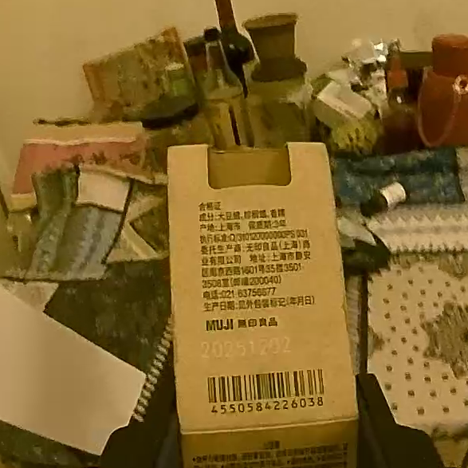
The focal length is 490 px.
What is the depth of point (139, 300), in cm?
59.8
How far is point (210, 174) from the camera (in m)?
0.113
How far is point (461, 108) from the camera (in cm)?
61.9
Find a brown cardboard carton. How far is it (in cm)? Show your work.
Pixel: (267, 407)
Edges: (175, 375), (351, 371)
Apparent size = sqrt((351 - 175)^2 + (375 - 371)^2) = 176 px
Actual size: about 3.7 cm
Depth = focal length * actual size / apparent size = 490 * 3.7 / 176 = 10.3 cm
